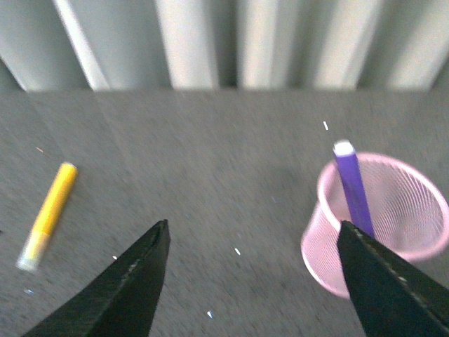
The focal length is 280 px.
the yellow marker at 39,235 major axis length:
13.1 cm
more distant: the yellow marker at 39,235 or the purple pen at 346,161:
The yellow marker
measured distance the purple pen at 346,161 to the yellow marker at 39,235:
30.6 cm
